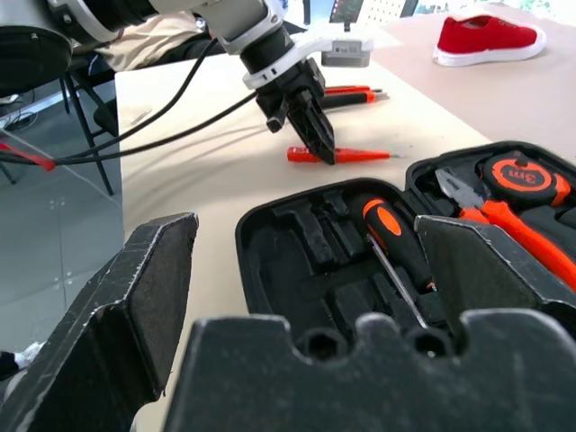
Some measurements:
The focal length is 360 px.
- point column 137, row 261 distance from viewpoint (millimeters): 64
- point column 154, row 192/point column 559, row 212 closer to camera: point column 559, row 212
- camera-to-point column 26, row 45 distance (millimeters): 251
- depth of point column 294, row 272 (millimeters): 264
